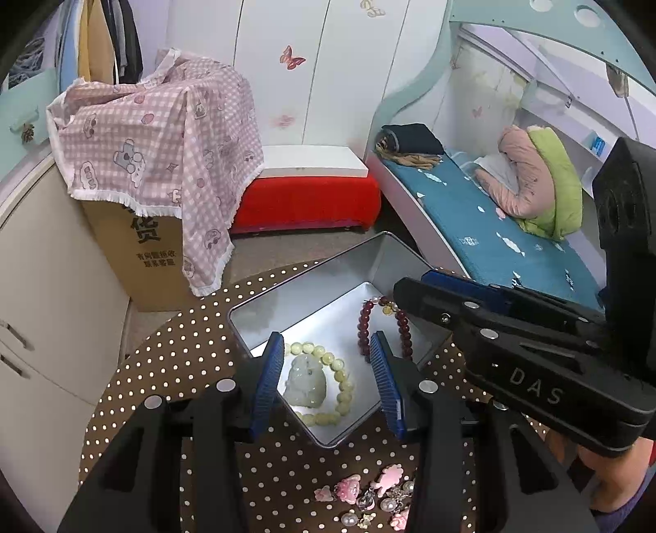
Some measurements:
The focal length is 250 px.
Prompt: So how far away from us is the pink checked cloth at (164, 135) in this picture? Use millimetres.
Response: 410 mm

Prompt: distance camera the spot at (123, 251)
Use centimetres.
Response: 65.3 cm

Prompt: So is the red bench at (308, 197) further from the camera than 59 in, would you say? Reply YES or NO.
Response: NO

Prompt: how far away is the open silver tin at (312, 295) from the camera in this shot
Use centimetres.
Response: 19.3 cm

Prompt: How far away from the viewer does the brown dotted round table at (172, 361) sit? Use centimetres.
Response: 17.0 cm

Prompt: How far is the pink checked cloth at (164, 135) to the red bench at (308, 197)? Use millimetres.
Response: 786 mm

